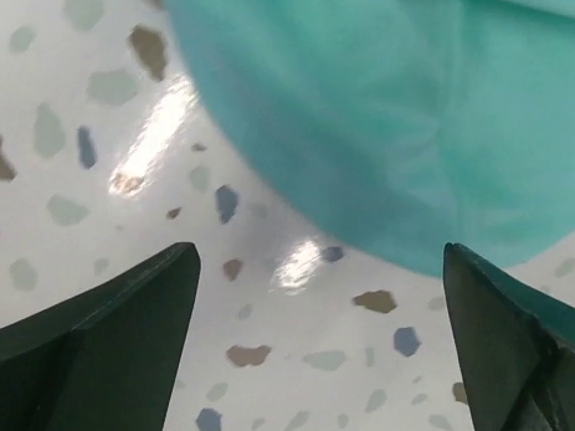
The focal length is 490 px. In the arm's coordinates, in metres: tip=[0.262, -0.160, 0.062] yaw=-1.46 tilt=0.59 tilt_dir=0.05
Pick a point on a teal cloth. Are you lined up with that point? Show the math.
Teal cloth: pixel (443, 57)
Where the gripper would land: (318, 200)
Offset right in the picture ≈ 0.050 m
Offset up in the picture ≈ 0.058 m
Picture right, in the arm's axes = (cos(yaw), sin(yaw)) = (cos(-1.46), sin(-1.46)) = (0.111, -0.994)
Picture up, in the arm's axes = (-sin(yaw), cos(yaw)) = (0.994, 0.111)
Move = offset right · picture right + offset up · picture up = 0.050 · (0.111, -0.994) + 0.058 · (0.994, 0.111) = (0.063, -0.043) m
Target = tip + move = (0.262, -0.160) + (0.063, -0.043) = (0.325, -0.203) m
Distance to move = √(0.063² + (-0.043)²) = 0.076 m
Lined up (within 0.02 m)? 0.076 ≥ 0.02, so no
